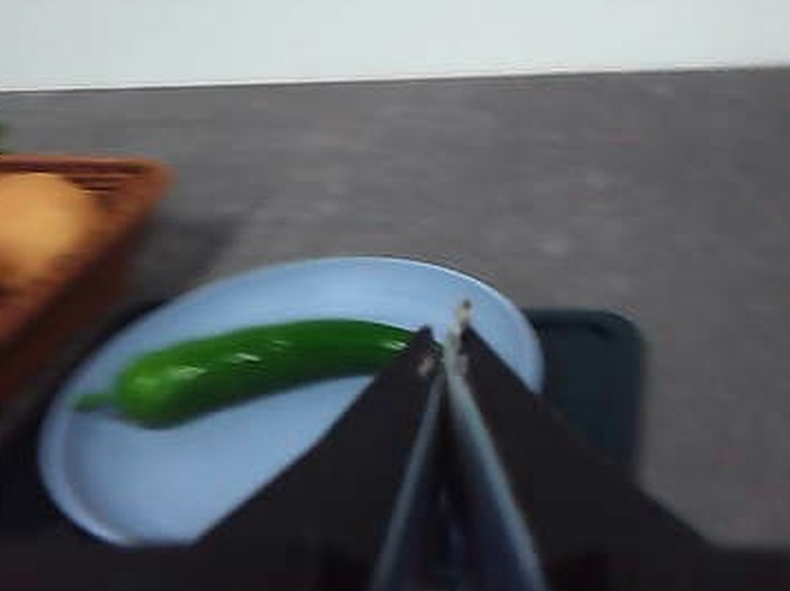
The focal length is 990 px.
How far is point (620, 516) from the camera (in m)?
0.08
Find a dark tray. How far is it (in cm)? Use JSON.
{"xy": [591, 346], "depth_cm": 46.0}
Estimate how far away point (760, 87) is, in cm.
72.6
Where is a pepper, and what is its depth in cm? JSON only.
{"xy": [184, 379], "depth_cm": 42.4}
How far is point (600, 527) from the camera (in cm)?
8.2
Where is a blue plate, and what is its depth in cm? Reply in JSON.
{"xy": [140, 485], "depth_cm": 40.1}
